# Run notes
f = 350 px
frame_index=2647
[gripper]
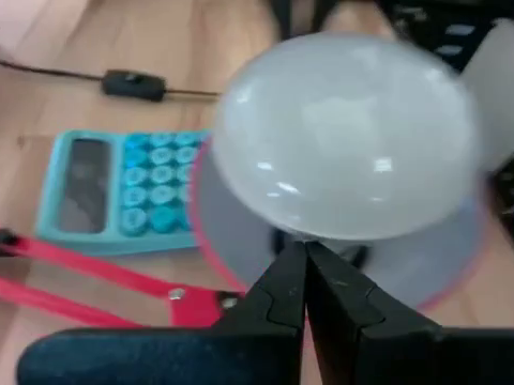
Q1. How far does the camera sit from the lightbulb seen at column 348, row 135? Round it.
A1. The photo places the lightbulb seen at column 348, row 135 at a depth of 0.11 meters.

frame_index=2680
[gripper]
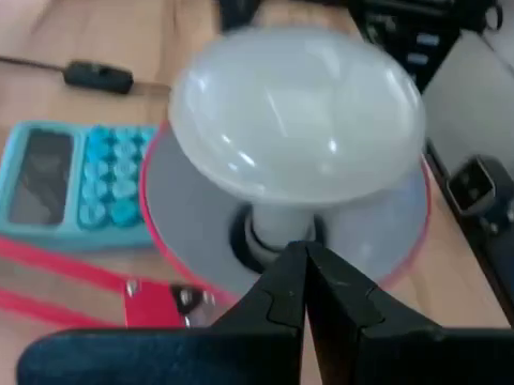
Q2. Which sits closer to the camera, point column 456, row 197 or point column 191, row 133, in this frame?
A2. Looking at point column 456, row 197 and point column 191, row 133, what sits nearer the lens is point column 191, row 133.

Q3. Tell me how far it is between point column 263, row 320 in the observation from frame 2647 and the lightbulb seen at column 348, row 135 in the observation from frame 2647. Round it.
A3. Measured in 3D, the distance from point column 263, row 320 in the observation from frame 2647 to the lightbulb seen at column 348, row 135 in the observation from frame 2647 is 0.07 meters.

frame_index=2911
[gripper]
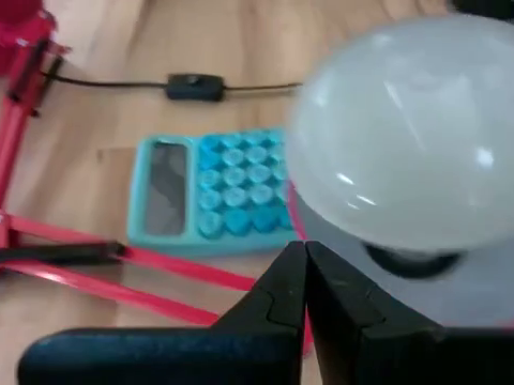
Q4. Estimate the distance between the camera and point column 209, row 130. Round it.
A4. In this image, the depth of point column 209, row 130 is roughly 0.34 meters.

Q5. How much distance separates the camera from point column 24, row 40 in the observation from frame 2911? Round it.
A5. Point column 24, row 40 in the observation from frame 2911 appears at a camera distance of 0.35 meters.

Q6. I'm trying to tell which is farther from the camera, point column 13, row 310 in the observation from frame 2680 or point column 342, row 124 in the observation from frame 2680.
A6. Seen from the camera, of point column 13, row 310 in the observation from frame 2680 and point column 342, row 124 in the observation from frame 2680 the further one is point column 13, row 310 in the observation from frame 2680.

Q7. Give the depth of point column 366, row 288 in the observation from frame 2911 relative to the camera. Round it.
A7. From where the picture was taken, point column 366, row 288 in the observation from frame 2911 is about 0.07 meters away.

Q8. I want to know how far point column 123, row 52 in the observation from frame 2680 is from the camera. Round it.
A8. The depth at point column 123, row 52 in the observation from frame 2680 is 0.41 meters.

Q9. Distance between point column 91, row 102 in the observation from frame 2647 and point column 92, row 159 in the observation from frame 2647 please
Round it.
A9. Straight-line distance, point column 91, row 102 in the observation from frame 2647 to point column 92, row 159 in the observation from frame 2647: 0.10 meters.

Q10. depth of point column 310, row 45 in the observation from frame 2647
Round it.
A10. The depth of point column 310, row 45 in the observation from frame 2647 is 0.13 meters.

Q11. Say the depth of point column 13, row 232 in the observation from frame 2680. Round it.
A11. Relative to the camera, point column 13, row 232 in the observation from frame 2680 sits at a depth of 0.23 meters.

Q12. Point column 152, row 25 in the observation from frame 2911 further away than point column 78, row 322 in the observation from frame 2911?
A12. Yes.

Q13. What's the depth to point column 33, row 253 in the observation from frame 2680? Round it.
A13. The camera sees point column 33, row 253 in the observation from frame 2680 at a depth of 0.22 meters.

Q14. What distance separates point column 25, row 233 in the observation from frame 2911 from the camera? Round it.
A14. The camera sees point column 25, row 233 in the observation from frame 2911 at a depth of 0.27 meters.

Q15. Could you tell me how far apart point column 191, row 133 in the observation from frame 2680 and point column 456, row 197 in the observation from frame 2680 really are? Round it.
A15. In the real scene, point column 191, row 133 in the observation from frame 2680 and point column 456, row 197 in the observation from frame 2680 are separated by 0.31 meters, point to point.

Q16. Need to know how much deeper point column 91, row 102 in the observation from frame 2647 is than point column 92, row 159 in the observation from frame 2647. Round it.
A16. The depth of point column 91, row 102 in the observation from frame 2647 exceeds that of point column 92, row 159 in the observation from frame 2647 by 0.07 meters.

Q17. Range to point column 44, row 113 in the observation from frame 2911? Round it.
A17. Relative to the camera, point column 44, row 113 in the observation from frame 2911 sits at a depth of 0.37 meters.

